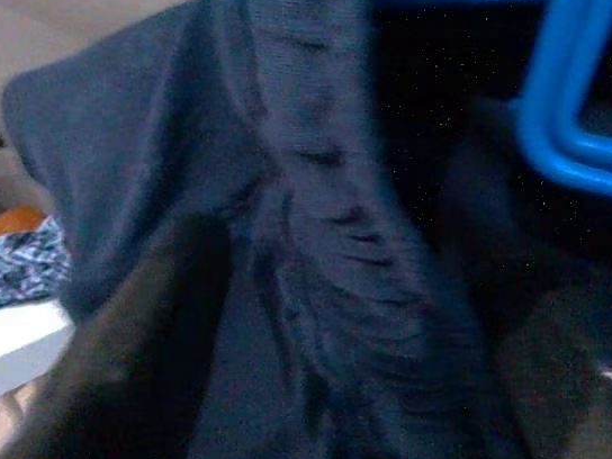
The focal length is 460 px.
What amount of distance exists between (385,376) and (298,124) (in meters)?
0.06

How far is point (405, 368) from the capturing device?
0.317 ft

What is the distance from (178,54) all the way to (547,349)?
101 mm

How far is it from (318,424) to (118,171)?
8.8 centimetres

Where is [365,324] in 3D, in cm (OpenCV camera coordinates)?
(1.3, 2.0, 9.9)

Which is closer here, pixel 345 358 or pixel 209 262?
pixel 209 262

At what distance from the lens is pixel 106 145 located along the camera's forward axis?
131 millimetres

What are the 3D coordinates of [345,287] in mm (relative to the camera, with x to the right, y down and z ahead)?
(9, 12, 98)

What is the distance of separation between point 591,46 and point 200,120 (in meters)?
0.09

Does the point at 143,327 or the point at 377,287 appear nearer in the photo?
the point at 143,327

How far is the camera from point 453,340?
0.290 ft

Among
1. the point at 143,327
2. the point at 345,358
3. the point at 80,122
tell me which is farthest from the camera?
the point at 80,122

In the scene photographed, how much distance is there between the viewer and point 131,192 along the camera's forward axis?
0.414 feet

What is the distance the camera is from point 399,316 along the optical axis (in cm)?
9.2

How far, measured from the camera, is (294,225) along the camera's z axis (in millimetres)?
108

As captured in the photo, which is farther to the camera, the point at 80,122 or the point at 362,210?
the point at 80,122

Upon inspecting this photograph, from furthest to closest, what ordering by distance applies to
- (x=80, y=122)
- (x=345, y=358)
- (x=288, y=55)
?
1. (x=80, y=122)
2. (x=345, y=358)
3. (x=288, y=55)

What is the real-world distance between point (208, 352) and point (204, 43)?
0.07m

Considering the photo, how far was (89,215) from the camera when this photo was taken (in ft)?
0.43

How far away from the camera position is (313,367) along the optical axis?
12.1 centimetres

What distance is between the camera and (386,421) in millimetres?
107

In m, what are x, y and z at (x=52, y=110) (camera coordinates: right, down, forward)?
(-0.081, -0.038, 0.148)
